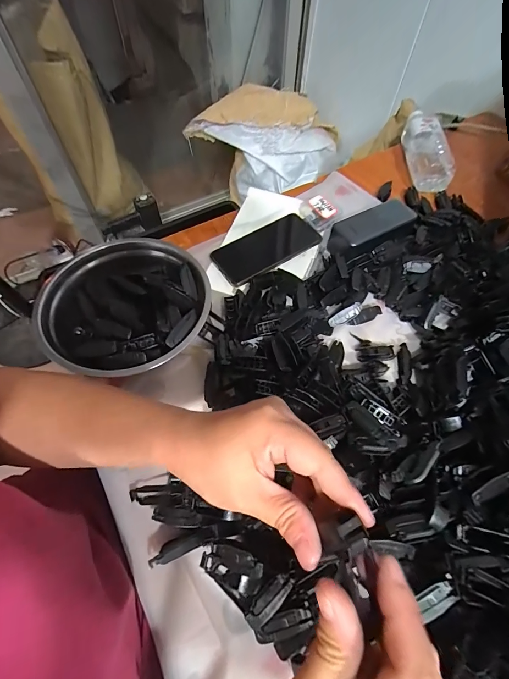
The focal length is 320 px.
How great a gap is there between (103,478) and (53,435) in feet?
0.381

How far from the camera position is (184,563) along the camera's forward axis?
309 millimetres

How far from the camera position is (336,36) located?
98.3cm

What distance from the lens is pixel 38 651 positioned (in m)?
0.172

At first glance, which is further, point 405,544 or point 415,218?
point 415,218

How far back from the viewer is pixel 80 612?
205 mm

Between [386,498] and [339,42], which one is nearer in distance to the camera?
[386,498]

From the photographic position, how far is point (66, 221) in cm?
131.1

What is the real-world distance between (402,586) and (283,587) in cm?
17.8

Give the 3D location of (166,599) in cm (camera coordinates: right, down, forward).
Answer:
(-7.9, 23.0, 29.5)

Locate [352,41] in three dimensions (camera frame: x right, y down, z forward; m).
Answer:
(0.308, -0.945, 0.999)

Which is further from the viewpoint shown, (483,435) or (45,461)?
(483,435)

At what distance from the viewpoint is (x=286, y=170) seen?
1051 millimetres

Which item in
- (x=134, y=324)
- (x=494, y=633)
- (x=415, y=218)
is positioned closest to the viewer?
(x=494, y=633)

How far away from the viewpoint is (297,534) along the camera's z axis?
174 mm

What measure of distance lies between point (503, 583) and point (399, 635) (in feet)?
0.655

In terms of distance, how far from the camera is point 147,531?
0.328 metres

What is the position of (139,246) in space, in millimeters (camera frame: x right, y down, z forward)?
(-160, -130, 446)

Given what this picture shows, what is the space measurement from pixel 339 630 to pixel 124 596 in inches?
7.56

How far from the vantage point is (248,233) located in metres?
0.513

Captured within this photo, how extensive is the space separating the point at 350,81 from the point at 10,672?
57.63 inches

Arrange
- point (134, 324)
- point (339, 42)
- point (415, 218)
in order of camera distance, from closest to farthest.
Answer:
1. point (134, 324)
2. point (415, 218)
3. point (339, 42)

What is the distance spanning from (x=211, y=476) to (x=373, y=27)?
4.419 feet
